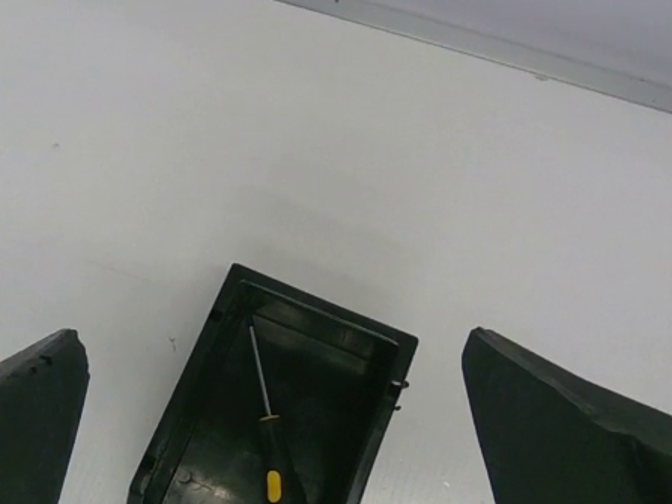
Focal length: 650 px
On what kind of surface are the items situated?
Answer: The items are on a plain white surface.
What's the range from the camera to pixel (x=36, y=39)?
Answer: 50.4 cm
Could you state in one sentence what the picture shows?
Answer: The picture shows a screwdriver lying in a black tray on a white surface, viewed from between two dark gripper fingers.
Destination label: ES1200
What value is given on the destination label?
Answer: ES1200
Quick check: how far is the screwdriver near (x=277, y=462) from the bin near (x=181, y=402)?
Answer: 8.8 cm
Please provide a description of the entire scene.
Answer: A black rectangular tray rests on a plain white surface, and a screwdriver with a black and yellow handle lies inside it. Two dark gripper fingers are visible at the lower left and lower right edges of the view. A pale strip crosses the upper right corner.
